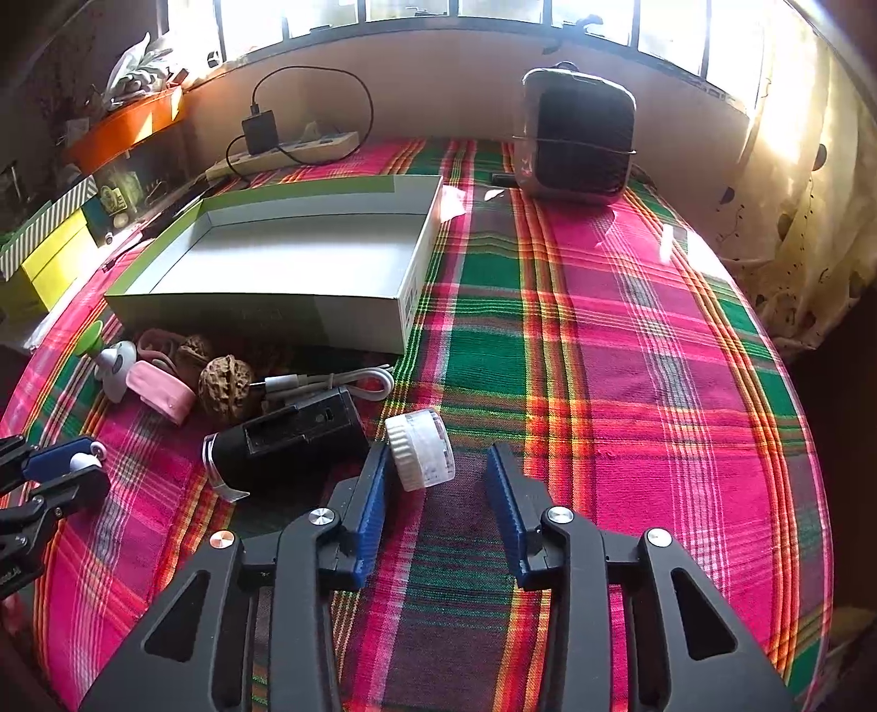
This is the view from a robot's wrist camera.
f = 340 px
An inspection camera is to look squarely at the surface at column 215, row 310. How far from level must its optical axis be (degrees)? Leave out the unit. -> 1
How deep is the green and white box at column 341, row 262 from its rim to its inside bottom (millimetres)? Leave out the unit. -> 34
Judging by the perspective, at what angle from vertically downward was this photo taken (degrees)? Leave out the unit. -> 40
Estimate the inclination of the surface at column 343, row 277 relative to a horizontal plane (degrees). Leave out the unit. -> 1
